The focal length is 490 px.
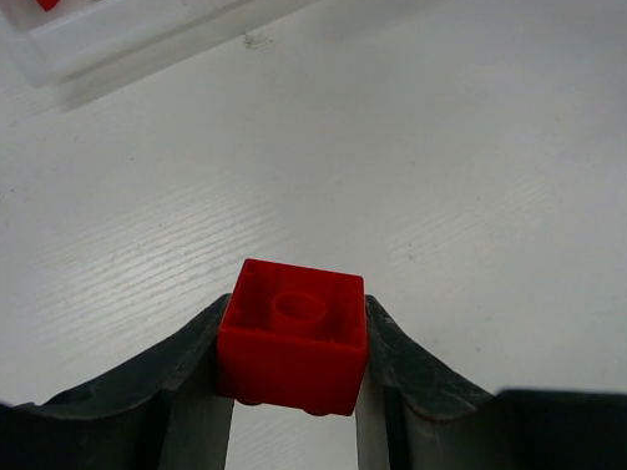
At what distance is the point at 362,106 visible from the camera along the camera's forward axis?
320 mm

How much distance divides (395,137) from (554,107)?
10.8 centimetres

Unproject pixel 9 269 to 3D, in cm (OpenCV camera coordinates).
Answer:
(-18.5, 2.1, 29.2)

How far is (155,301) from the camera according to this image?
0.953ft

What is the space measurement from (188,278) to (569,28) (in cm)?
30.5

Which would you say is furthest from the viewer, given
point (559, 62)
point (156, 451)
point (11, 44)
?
point (559, 62)

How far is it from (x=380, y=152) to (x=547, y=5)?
162 millimetres

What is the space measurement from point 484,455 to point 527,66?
0.342 meters

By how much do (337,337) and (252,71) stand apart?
25.7cm

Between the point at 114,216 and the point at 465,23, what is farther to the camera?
the point at 465,23

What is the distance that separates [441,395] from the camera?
7.4 centimetres

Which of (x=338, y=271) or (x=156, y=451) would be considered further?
(x=338, y=271)

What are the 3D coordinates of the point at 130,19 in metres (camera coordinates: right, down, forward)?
(-0.108, -0.127, 0.288)

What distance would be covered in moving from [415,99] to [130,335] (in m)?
0.233

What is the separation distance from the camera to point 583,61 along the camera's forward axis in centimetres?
33.1

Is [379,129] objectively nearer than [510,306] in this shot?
No

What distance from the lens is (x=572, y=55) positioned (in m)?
0.332

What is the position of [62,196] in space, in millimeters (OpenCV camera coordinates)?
(-157, -24, 303)

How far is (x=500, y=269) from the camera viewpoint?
299 millimetres

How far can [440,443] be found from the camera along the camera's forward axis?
0.044m

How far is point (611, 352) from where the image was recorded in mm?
290

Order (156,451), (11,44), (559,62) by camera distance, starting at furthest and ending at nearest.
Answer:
(559,62), (11,44), (156,451)

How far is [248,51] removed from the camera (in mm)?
327
